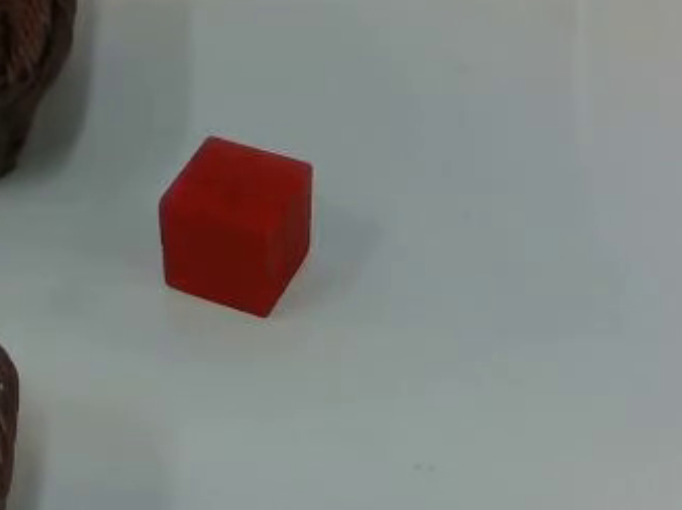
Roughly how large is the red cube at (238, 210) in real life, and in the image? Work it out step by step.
Physical size ≈ 6.5 cm
Edges: (213, 300), (256, 149)
Apparent size = √((256 − 213)² + (300 − 149)²) = 157 px
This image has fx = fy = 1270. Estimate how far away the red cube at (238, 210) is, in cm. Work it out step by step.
Depth = focal length × physical size / apparent size = 1270 × 6.5 / 157 = 52.6 cm
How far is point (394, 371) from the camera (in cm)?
51.9
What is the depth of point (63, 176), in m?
0.608
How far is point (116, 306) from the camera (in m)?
0.549
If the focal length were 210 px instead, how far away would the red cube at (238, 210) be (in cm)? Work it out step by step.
Depth = focal length × physical size / apparent size = 210 × 6.5 / 157 = 8.7 cm
